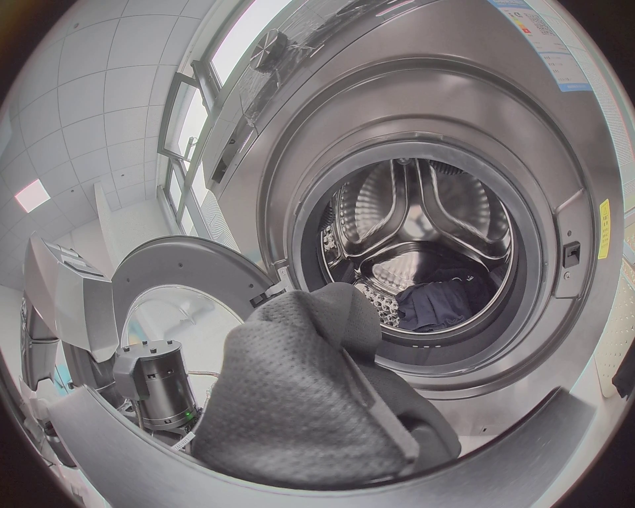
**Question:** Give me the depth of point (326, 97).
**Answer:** 136 mm

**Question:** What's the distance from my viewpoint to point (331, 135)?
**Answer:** 158 mm

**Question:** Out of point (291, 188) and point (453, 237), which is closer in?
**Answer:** point (291, 188)

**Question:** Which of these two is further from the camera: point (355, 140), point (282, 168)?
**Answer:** point (282, 168)

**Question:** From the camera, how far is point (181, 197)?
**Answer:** 2449 mm

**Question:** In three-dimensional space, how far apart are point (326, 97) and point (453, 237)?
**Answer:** 400 mm

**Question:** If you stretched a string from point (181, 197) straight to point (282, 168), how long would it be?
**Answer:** 3364 mm

